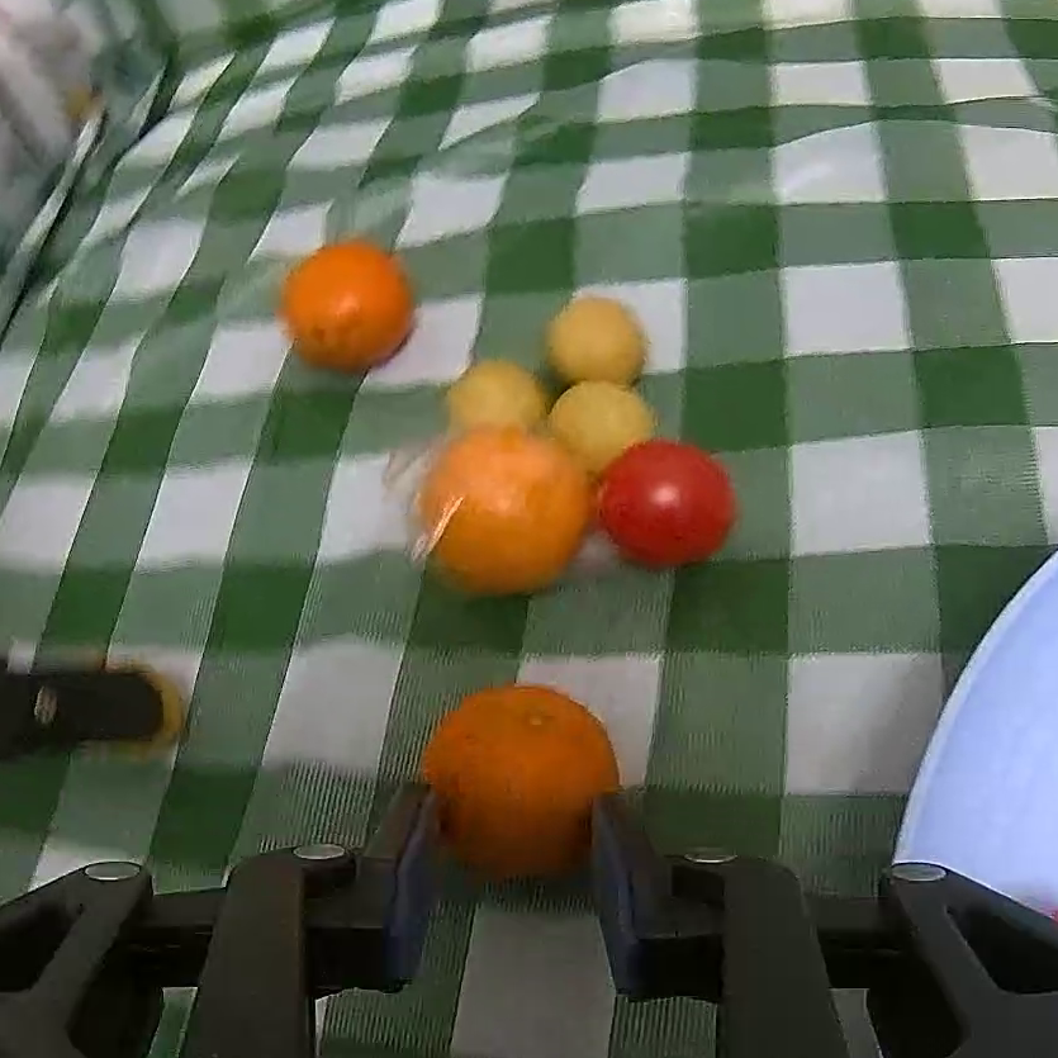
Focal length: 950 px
distance camera the red fruit at (668,498) around 8.2 inches
How wide does the hand have to open to take the red fruit at (668,498)? around 1.2 inches
Range to the orange at (521,760)? around 5.5 inches
